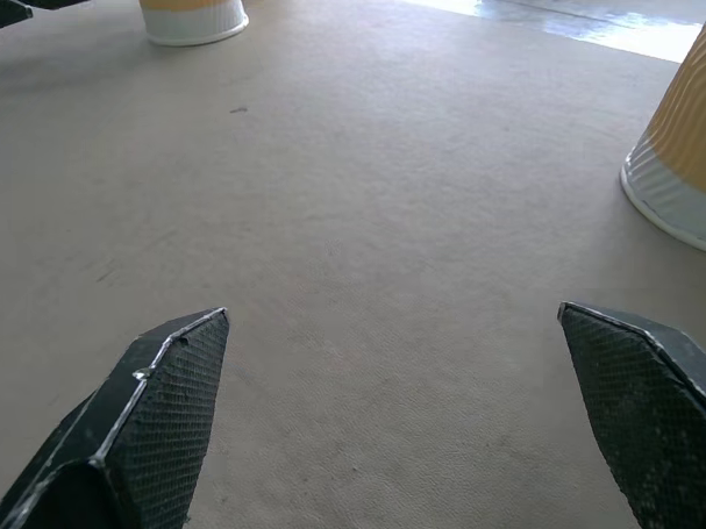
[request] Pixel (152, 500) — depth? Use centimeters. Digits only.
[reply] 6.4
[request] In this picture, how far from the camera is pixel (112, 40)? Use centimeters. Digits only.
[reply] 33.2
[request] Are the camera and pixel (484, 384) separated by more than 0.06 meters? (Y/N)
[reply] Y
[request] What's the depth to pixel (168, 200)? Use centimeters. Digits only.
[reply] 18.3
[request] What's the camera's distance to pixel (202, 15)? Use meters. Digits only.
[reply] 0.294
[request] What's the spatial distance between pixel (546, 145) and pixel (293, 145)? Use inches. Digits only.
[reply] 4.2
